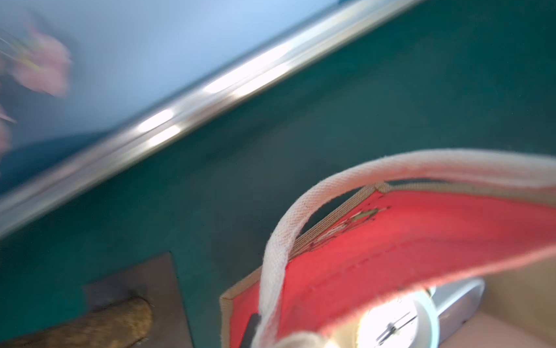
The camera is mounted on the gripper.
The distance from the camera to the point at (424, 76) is 38 cm.
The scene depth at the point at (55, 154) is 30 cm.
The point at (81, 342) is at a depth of 20 cm.
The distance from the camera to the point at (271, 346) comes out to 7 cm.
